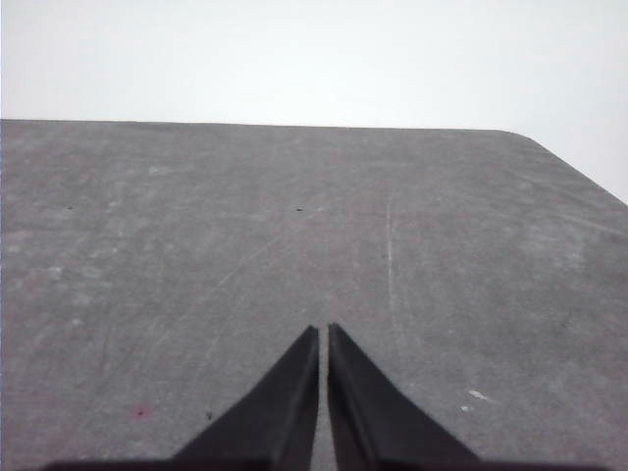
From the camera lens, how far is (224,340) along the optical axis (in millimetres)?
294

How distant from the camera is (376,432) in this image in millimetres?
73

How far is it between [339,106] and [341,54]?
0.07m

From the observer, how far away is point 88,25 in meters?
0.61

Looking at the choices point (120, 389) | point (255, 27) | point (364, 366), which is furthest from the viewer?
point (255, 27)

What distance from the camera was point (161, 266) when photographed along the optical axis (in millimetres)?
362

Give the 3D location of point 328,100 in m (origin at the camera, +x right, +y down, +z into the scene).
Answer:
(0.009, -0.204, 0.677)

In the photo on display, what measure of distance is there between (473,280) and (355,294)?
0.10 m

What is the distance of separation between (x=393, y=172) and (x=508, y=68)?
0.889 feet

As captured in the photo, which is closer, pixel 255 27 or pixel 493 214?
pixel 493 214

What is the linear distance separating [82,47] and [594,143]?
79.3cm

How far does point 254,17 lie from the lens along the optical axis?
61.1 cm

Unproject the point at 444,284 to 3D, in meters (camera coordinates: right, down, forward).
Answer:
(0.099, 0.040, 0.360)

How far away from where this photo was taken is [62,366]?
268mm

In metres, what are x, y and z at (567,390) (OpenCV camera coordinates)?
(0.149, 0.095, 0.272)

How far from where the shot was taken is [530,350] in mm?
299

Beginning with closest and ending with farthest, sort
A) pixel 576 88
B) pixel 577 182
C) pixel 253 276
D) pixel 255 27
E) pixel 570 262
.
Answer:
1. pixel 253 276
2. pixel 570 262
3. pixel 577 182
4. pixel 255 27
5. pixel 576 88

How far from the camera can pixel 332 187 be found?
1.677 ft

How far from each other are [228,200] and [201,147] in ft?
0.55

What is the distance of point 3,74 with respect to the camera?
631 millimetres

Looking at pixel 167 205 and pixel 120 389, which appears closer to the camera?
pixel 120 389

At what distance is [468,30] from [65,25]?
55.8 cm

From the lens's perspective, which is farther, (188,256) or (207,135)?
(207,135)
